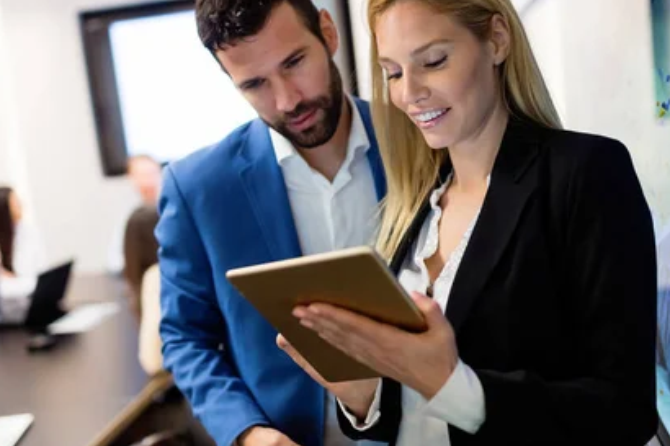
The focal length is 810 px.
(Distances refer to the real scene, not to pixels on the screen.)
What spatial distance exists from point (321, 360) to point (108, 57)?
5478mm

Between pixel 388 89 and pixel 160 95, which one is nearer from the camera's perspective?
pixel 388 89

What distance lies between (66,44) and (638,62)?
5.49m

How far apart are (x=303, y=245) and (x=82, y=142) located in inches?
199

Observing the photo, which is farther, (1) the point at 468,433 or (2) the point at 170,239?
(2) the point at 170,239

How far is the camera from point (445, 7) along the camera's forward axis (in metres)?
1.04

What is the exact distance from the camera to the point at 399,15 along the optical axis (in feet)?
3.46

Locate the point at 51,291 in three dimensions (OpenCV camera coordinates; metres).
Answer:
(-1.34, 0.33, 3.79)

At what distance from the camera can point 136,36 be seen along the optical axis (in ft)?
19.7

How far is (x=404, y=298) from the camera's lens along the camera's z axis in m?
0.84

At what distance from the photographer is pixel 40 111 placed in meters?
6.12

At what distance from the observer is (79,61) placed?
6080 millimetres

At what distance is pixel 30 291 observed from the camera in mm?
4124

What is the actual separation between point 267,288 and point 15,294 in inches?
137

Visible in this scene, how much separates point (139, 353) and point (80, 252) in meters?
3.37

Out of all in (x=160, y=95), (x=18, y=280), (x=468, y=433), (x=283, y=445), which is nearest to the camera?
(x=468, y=433)

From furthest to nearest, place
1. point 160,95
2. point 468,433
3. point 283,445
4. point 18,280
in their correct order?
point 160,95, point 18,280, point 283,445, point 468,433

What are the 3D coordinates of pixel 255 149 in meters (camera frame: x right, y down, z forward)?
(-0.15, -0.14, 1.52)

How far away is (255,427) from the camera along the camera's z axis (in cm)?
137

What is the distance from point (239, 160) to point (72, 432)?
1402 mm

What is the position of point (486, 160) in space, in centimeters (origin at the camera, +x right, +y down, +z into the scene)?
(21, -8, 111)

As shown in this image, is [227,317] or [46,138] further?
[46,138]

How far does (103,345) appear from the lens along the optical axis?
344cm
